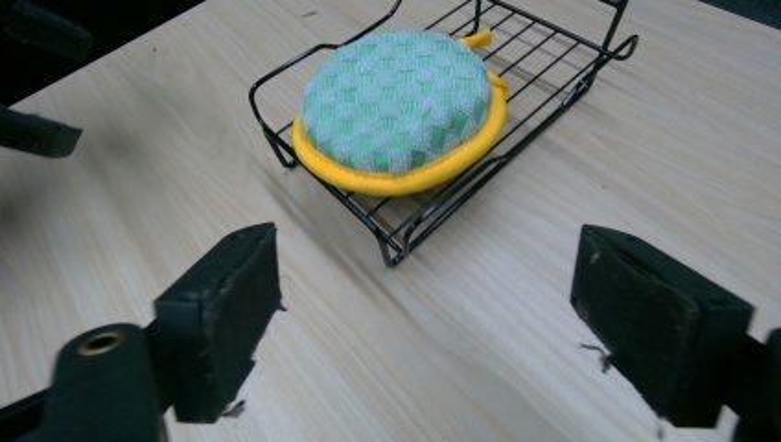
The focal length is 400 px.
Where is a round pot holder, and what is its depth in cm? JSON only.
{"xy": [400, 122], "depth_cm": 20.2}
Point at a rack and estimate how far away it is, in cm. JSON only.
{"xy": [546, 59], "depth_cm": 30.7}
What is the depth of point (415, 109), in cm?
20.5
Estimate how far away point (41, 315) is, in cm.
24.8
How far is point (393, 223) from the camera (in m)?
0.25
